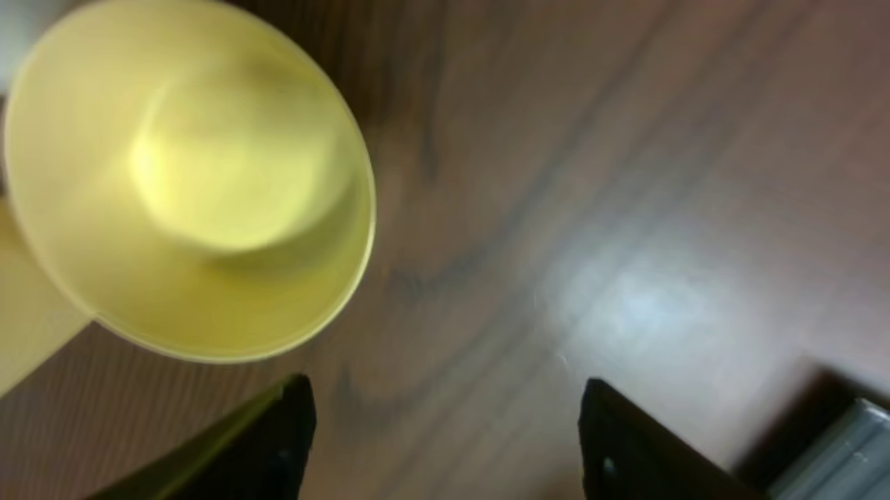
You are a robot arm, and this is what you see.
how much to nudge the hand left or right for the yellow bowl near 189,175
4.2 in left
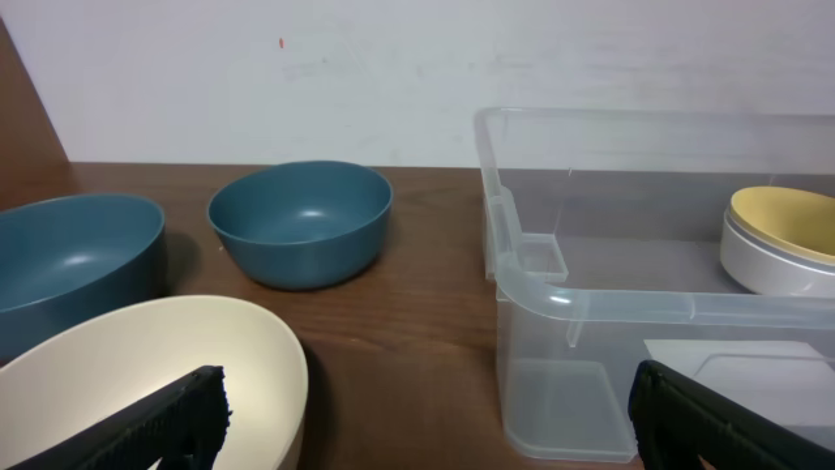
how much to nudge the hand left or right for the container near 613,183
7.3 in right
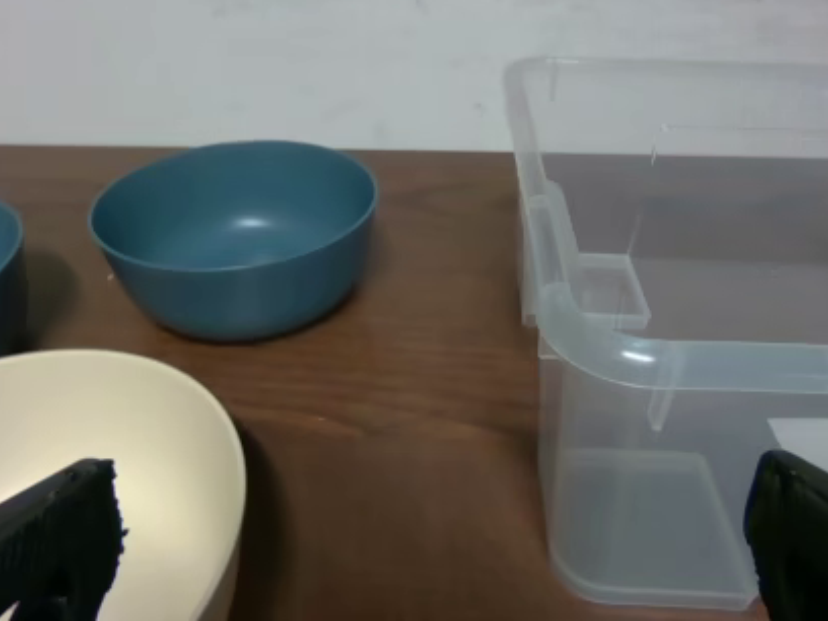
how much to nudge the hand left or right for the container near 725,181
7.5 in right
